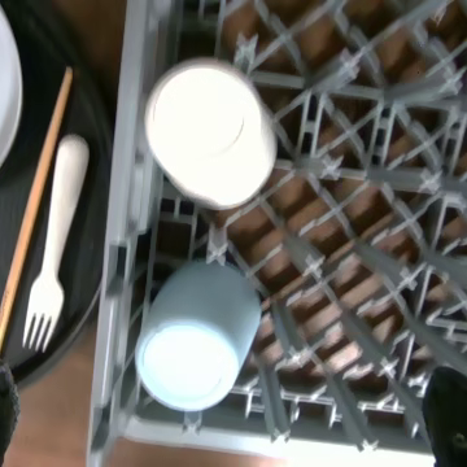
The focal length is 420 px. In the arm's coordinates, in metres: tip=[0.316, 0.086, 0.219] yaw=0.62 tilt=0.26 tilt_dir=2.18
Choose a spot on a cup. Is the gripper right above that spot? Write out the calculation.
Cup: at (201, 319)
Spot straight below the gripper: (215, 235)
Error right in the image: about -0.006 m
Error up in the image: about -0.031 m
Image right, in the arm's axes = (cos(yaw), sin(yaw)) = (cos(0.62), sin(0.62)) = (0.814, 0.581)
Image up, in the arm's axes = (-sin(yaw), cos(yaw)) = (-0.581, 0.814)
Move = error right * image right + error up * image up = -0.006 * (0.814, 0.581) + (-0.031) * (-0.581, 0.814) = (0.013, -0.029) m
New position = tip + move = (0.316, 0.086) + (0.013, -0.029) = (0.329, 0.057) m
Distance to move = sqrt(0.013^2 + (-0.029)^2) = 0.032 m
Lined up (within 0.02 m)? 0.032 >= 0.02, so no
